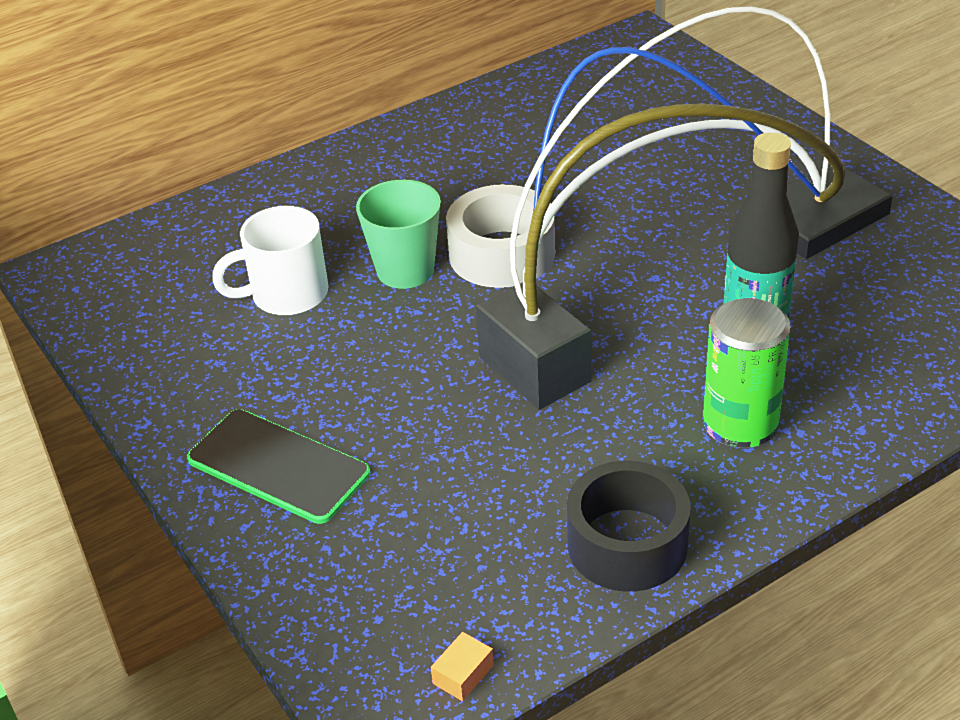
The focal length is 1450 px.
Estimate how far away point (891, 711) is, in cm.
188.3
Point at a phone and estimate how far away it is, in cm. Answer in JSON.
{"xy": [279, 465], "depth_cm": 126.9}
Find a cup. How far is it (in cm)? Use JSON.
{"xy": [401, 246], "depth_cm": 141.0}
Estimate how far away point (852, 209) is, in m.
1.471
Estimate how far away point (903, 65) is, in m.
3.053
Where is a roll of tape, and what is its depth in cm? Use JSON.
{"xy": [489, 219], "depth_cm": 150.5}
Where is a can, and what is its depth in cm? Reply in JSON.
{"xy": [745, 372], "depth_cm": 120.2}
